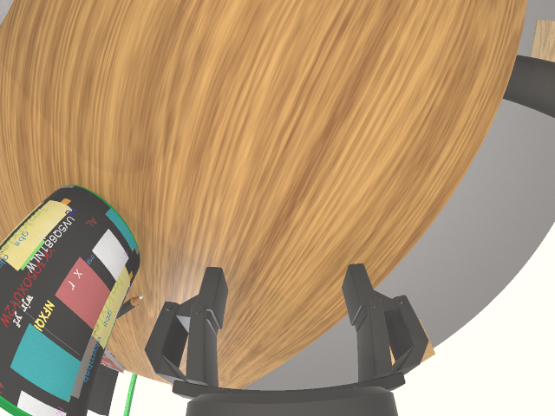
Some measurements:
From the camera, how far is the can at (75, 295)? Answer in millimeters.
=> 54 mm
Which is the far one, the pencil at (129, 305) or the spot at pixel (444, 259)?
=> The spot at pixel (444, 259)
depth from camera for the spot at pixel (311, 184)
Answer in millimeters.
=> 95 mm
